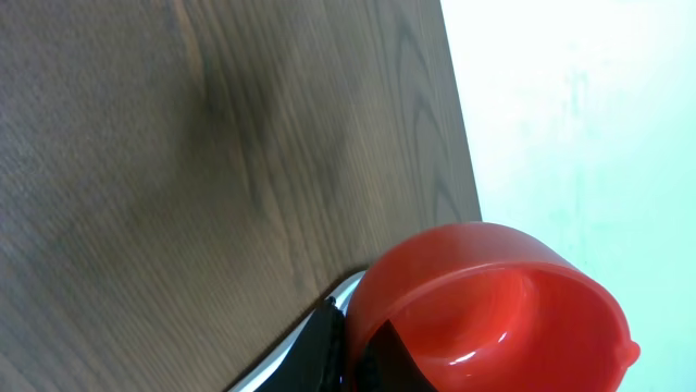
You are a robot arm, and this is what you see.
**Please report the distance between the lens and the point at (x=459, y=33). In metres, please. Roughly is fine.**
Approx. 0.46 m

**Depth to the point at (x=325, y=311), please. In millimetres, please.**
Approx. 84 mm

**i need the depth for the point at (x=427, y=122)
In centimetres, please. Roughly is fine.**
Approx. 45 cm

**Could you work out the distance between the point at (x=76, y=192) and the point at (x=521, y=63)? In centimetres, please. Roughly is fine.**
Approx. 46 cm

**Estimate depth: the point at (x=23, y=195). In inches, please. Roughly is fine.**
Approx. 7 in

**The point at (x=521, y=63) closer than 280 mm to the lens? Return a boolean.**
False

